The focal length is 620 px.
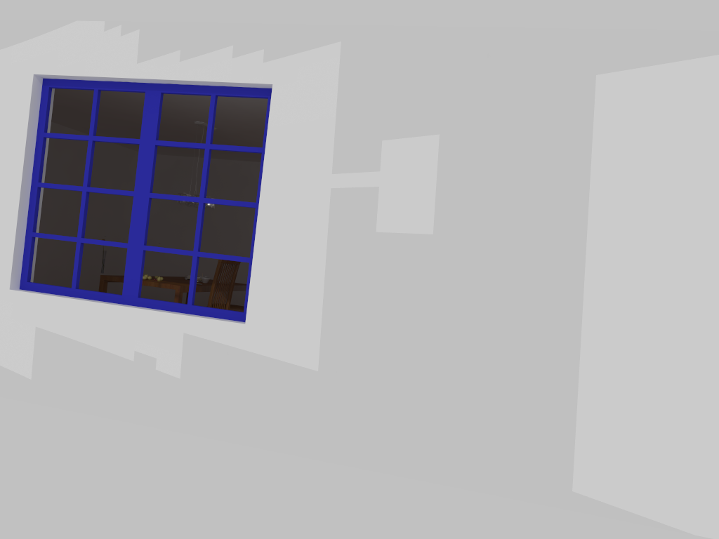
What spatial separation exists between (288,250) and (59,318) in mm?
1623

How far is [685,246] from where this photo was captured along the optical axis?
10.2 feet

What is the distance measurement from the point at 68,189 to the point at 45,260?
178 inches

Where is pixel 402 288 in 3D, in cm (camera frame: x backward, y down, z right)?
(-347, 10, 24)

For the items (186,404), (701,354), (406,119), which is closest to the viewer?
(701,354)

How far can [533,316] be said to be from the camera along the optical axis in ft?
10.8

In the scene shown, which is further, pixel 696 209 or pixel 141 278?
pixel 141 278

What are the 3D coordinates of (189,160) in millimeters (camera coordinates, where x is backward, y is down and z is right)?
(-9603, -1684, -2615)

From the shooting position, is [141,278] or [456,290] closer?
[456,290]

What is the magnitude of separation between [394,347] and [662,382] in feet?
4.51

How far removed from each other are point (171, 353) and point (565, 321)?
7.57 ft

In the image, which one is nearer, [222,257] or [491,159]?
[491,159]

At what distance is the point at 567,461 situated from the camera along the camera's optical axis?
127 inches

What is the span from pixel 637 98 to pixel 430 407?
1.95 m

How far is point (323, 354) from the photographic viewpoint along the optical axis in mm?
3570

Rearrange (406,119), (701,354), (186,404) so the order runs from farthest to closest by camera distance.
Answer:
(186,404)
(406,119)
(701,354)

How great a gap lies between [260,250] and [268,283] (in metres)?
0.21

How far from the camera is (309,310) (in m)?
3.60

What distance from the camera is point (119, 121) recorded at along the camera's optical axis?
733cm

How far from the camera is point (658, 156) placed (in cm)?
316

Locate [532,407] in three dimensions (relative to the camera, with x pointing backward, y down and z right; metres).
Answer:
(-3.28, 0.73, 0.91)

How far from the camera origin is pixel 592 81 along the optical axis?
3.24 meters

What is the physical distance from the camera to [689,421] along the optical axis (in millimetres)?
3095
